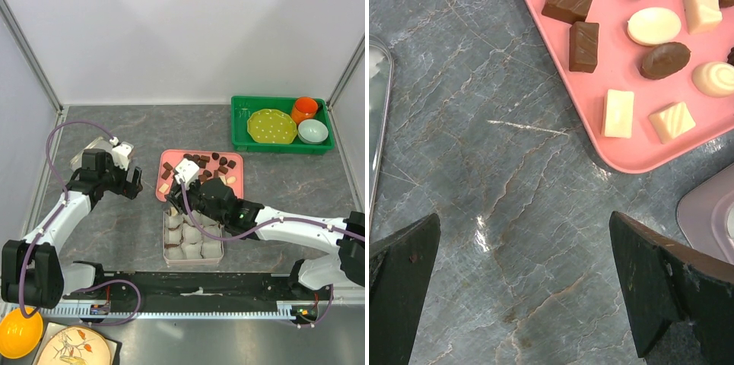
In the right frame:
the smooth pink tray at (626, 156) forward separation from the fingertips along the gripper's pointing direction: 0.091 m
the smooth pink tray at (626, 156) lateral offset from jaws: 0.083 m right
